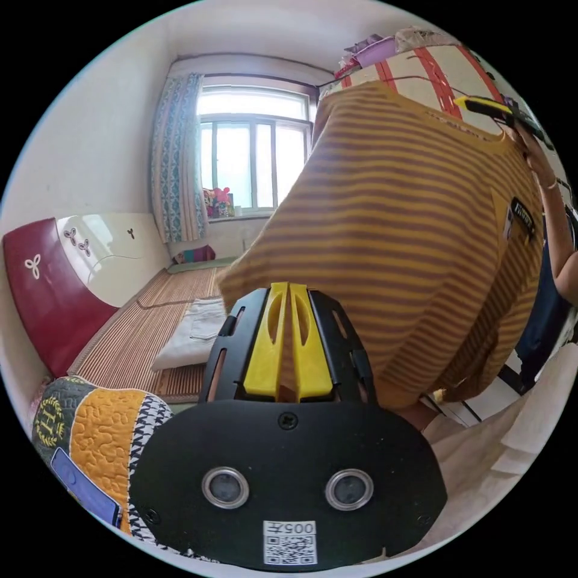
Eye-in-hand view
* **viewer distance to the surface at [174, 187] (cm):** 158
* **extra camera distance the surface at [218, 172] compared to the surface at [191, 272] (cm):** 29
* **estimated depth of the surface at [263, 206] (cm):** 252
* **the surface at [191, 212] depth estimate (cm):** 178
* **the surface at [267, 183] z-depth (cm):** 240
